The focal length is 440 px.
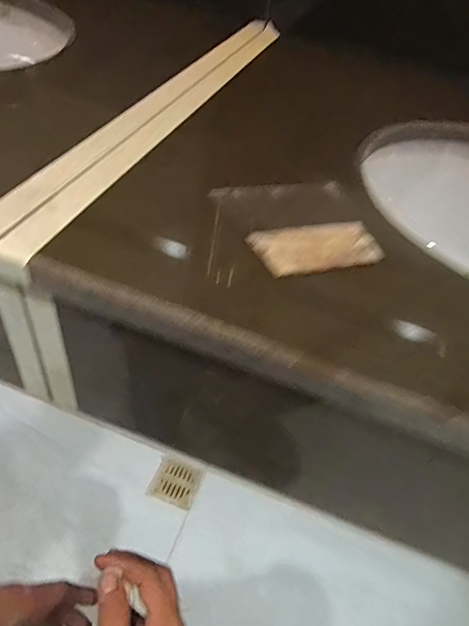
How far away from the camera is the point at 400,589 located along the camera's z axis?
36.07 inches

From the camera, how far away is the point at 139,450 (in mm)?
1009

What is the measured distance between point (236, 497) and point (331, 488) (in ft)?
0.782

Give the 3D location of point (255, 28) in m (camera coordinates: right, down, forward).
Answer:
(0.031, -0.415, 0.640)

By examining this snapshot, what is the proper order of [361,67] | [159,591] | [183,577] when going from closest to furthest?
[159,591] → [361,67] → [183,577]

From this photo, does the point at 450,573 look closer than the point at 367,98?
No

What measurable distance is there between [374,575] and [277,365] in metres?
0.927

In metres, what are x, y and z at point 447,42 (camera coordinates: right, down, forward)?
(0.298, -0.377, 0.612)

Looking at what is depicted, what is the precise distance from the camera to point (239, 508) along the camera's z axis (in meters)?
0.949

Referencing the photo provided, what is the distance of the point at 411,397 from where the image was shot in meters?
0.239

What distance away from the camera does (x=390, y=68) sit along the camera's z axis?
665 millimetres

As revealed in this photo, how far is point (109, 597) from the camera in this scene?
1.105ft

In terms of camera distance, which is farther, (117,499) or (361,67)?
(117,499)

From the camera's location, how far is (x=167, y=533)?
932mm

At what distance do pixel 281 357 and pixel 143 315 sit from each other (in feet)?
0.278

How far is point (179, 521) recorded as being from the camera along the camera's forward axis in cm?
94.8

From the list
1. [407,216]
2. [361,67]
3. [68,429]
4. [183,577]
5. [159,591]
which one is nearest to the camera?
[159,591]

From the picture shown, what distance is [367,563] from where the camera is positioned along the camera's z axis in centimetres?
96.2

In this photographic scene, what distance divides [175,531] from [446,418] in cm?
84.8

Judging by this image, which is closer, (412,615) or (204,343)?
(204,343)

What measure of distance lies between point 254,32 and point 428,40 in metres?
0.248

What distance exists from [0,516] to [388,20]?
111.5cm

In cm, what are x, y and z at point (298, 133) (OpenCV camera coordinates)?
(11.2, -31.2, 76.4)
